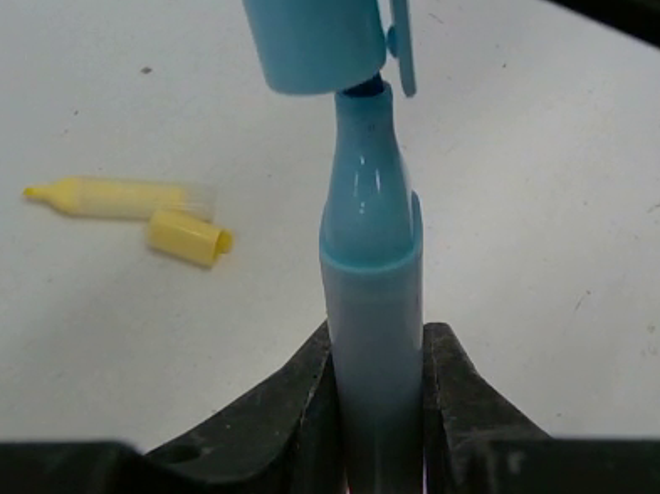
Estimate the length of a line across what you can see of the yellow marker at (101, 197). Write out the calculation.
Real span ≈ 10.4 cm
Edge pixels: (24, 193), (213, 204)
Span in pixels = sqrt((213 - 24)^2 + (204 - 193)^2) = 189 px
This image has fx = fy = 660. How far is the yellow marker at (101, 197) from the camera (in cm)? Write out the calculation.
Depth = focal length * real span / span in pixels = 660 * 10.4 / 189 = 36.3 cm
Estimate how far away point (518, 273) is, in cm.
43.3
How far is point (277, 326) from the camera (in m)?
0.375
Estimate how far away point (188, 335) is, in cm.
36.0
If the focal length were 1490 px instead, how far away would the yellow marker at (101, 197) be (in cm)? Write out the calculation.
Depth = focal length * real span / span in pixels = 1490 * 10.4 / 189 = 82.0 cm
